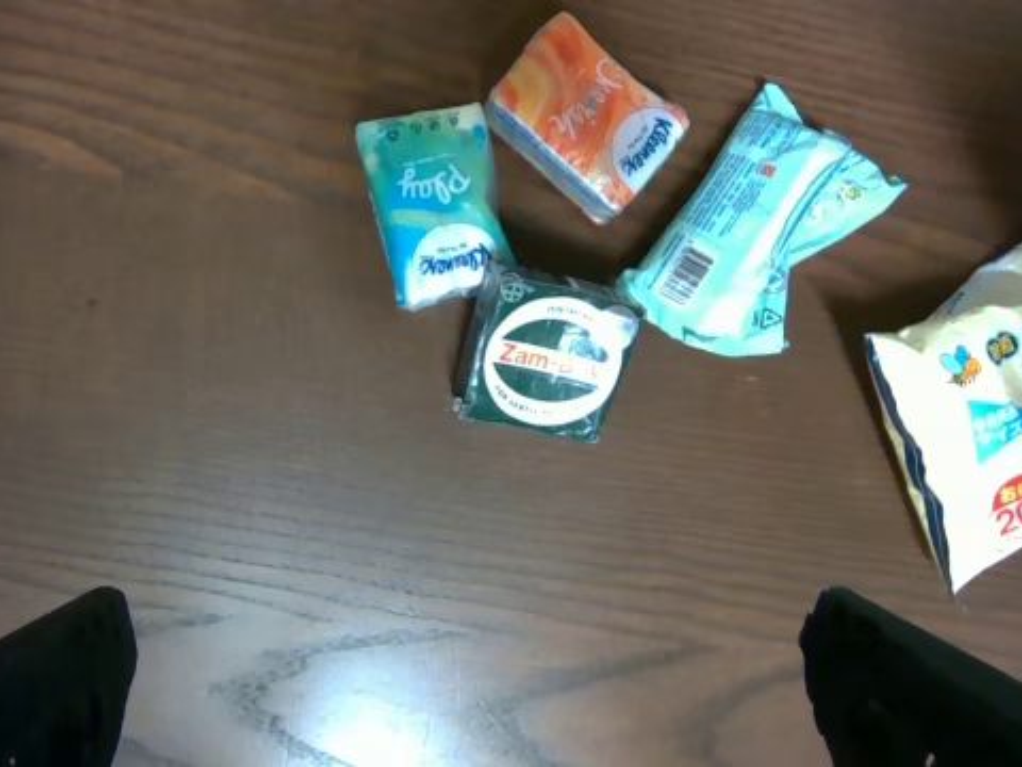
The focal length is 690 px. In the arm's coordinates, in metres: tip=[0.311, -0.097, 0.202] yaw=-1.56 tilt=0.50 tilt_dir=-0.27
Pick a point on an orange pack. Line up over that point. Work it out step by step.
Orange pack: at (595, 128)
Where the gripper would land: (389, 470)
Offset right in the image ~ 0.080 m
Offset up in the image ~ 0.143 m
Image right, in the arm's axes = (cos(yaw), sin(yaw)) = (cos(-1.56), sin(-1.56)) = (0.011, -1.000)
Image up, in the arm's axes = (-sin(yaw), cos(yaw)) = (1.000, 0.011)
Move = offset right * image right + offset up * image up = 0.080 * (0.011, -1.000) + 0.143 * (1.000, 0.011) = (0.144, -0.078) m
Target = tip + move = (0.311, -0.097) + (0.144, -0.078) = (0.455, -0.175) m
Distance to move = sqrt(0.144**2 + (-0.078)**2) = 0.164 m
Lined up already (within 0.02 m)? 0.164 >= 0.02, so no
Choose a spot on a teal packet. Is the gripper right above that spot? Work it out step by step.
Teal packet: at (793, 190)
Where the gripper would land: (389, 470)
Offset right in the image ~ 0.164 m
Offset up in the image ~ 0.120 m
Image right, in the arm's axes = (cos(yaw), sin(yaw)) = (cos(-1.56), sin(-1.56)) = (0.011, -1.000)
Image up, in the arm's axes = (-sin(yaw), cos(yaw)) = (1.000, 0.011)
Move = offset right * image right + offset up * image up = 0.164 * (0.011, -1.000) + 0.120 * (1.000, 0.011) = (0.122, -0.163) m
Target = tip + move = (0.311, -0.097) + (0.122, -0.163) = (0.433, -0.260) m
Distance to move = sqrt(0.122**2 + (-0.163)**2) = 0.204 m
Lined up (within 0.02 m)? 0.204 >= 0.02, so no
